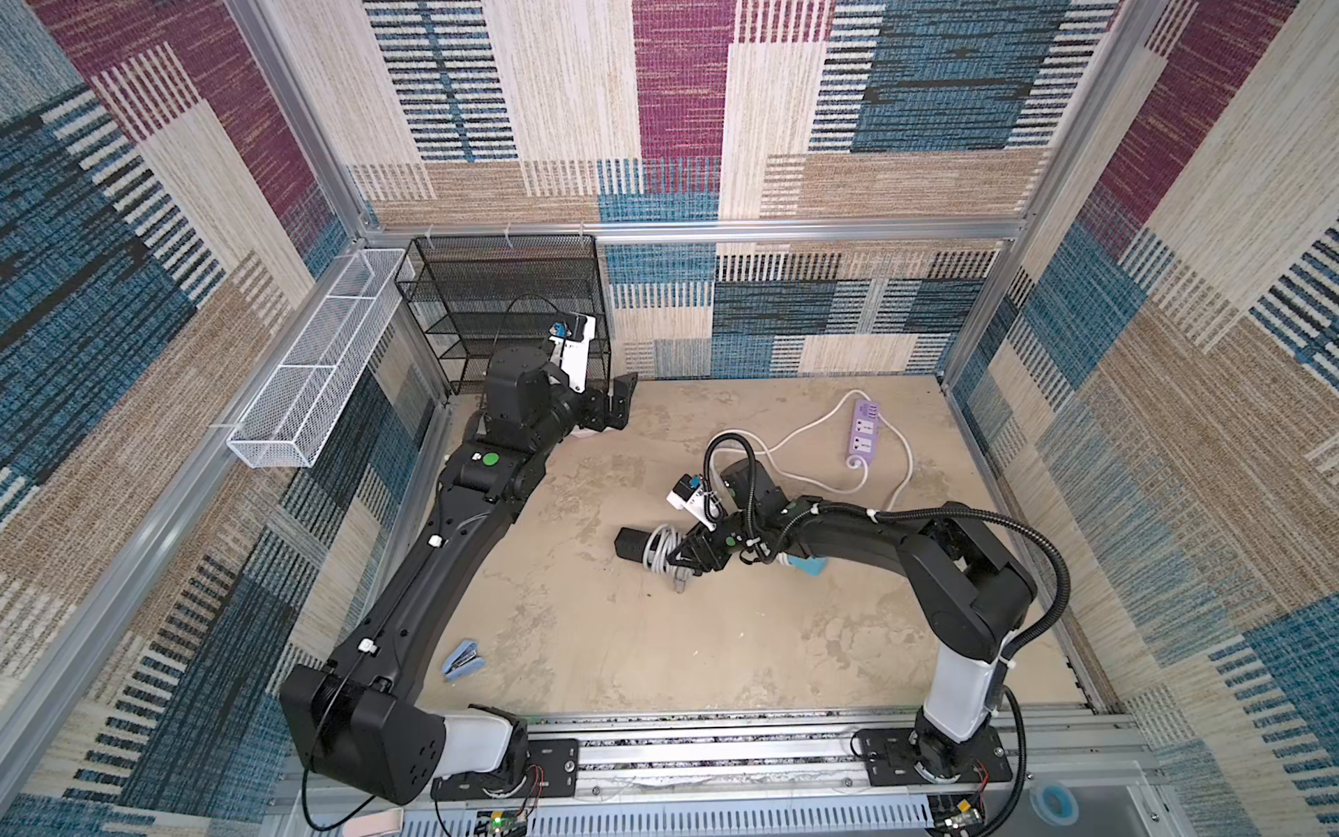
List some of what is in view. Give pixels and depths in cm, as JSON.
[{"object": "blue stapler", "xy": [466, 660], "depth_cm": 82.1}, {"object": "black wire mesh shelf", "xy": [478, 300], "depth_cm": 110.2}, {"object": "white wire mesh basket", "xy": [293, 418], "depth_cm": 72.0}]
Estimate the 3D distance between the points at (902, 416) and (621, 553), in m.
0.68
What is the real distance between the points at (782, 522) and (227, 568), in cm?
71.2
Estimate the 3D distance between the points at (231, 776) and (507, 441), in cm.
59.0
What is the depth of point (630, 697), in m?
0.81
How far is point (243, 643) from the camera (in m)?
0.70
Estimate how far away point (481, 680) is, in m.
0.84
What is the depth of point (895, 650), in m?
0.86
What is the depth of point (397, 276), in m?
0.88
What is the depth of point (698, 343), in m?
1.19
